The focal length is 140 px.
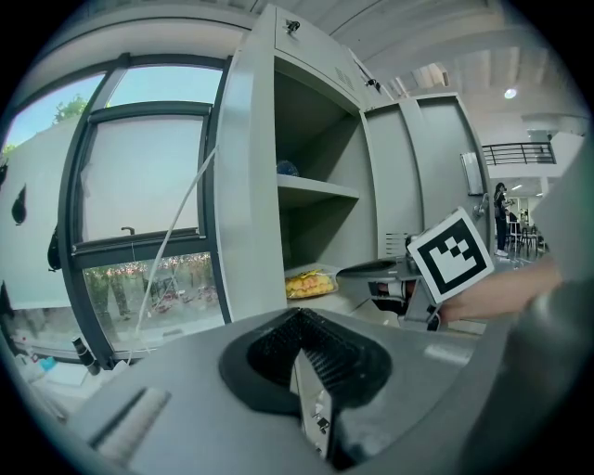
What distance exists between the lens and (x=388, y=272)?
0.496 ft

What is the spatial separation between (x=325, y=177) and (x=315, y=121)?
0.560ft

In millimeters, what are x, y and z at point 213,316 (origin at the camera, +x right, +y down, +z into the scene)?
(-684, 625, 938)

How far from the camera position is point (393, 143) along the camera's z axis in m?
0.240

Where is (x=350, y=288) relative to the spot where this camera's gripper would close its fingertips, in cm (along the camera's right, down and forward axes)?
(6.7, 1.9, 8.0)

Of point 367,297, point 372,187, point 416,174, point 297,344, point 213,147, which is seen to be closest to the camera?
point 297,344

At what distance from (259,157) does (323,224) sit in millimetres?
344

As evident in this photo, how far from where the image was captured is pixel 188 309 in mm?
885

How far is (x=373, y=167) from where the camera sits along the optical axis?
0.887 ft

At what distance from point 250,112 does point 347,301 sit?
29.3 cm

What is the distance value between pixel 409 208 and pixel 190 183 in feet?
3.091

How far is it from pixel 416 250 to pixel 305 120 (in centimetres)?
41.0

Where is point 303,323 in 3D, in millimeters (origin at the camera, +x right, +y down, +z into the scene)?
(4, 64, 97)

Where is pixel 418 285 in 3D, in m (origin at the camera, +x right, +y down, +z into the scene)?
(0.115, 0.044, 0.107)

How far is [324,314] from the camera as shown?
94 millimetres

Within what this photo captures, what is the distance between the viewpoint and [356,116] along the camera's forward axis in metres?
0.278

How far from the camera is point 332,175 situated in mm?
390

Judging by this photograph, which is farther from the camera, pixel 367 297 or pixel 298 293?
pixel 298 293

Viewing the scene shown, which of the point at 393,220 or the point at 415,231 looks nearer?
the point at 415,231

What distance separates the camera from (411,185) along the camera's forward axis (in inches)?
9.17

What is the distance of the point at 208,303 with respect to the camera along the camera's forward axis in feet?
3.061

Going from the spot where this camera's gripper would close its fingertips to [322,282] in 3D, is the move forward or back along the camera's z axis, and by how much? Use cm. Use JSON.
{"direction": "forward", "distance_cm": 12.5}

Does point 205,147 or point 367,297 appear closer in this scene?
point 367,297

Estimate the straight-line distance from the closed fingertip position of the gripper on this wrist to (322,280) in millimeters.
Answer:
133

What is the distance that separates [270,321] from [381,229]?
11.71 inches

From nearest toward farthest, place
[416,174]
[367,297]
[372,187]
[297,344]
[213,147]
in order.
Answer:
1. [297,344]
2. [367,297]
3. [416,174]
4. [372,187]
5. [213,147]

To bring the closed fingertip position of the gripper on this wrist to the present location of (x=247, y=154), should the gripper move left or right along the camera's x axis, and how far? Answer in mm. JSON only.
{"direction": "left", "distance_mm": 59}
